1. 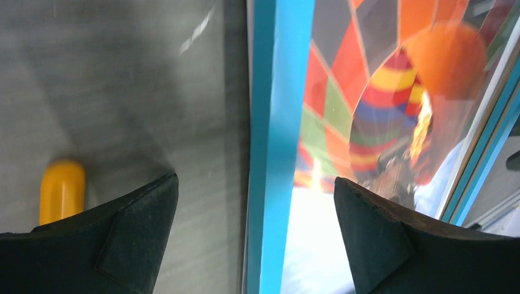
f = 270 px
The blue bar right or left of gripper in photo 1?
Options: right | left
right
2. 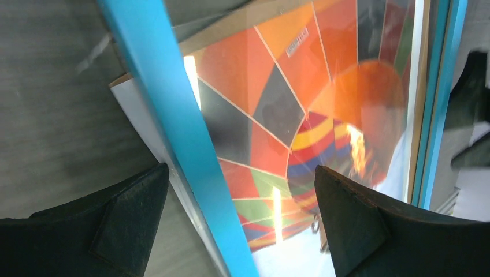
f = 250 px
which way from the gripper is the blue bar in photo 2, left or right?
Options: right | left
right
